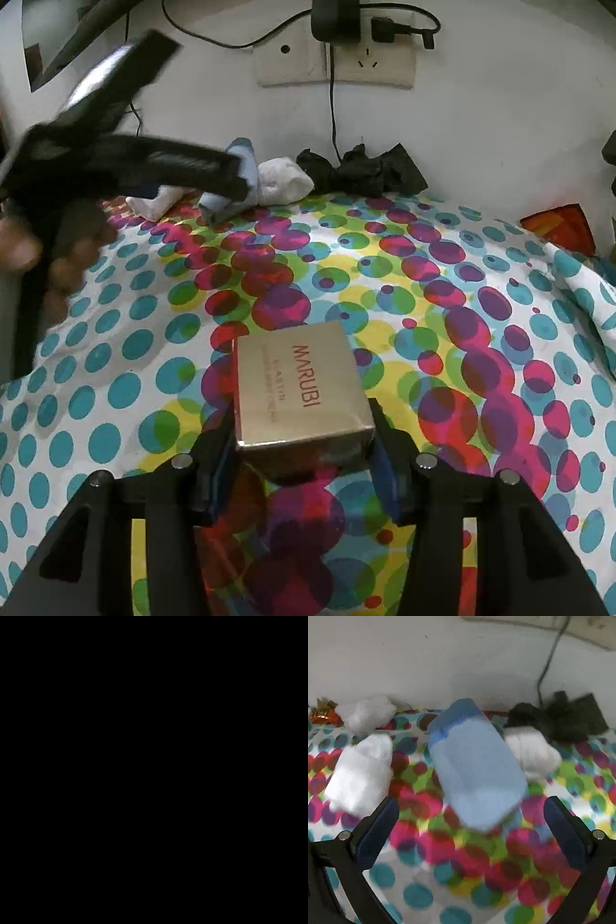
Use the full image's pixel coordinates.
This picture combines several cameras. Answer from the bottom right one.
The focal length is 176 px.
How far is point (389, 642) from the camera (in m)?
0.15
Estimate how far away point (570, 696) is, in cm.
18.7
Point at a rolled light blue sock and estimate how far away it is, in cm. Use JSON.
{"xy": [474, 765], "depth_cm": 12.2}
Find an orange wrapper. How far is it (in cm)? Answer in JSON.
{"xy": [323, 717], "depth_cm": 20.1}
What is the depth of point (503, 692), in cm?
19.5
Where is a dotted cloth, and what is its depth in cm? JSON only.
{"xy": [600, 796], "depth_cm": 14.8}
